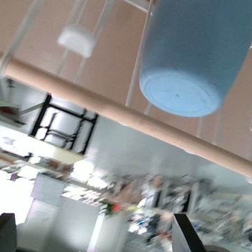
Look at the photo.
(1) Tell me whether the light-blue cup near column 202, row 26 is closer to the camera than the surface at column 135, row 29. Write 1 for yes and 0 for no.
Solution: 1
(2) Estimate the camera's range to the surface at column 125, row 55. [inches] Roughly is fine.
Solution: Close to 17 inches.
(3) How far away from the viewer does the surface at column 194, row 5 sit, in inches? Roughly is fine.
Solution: Approximately 7 inches.
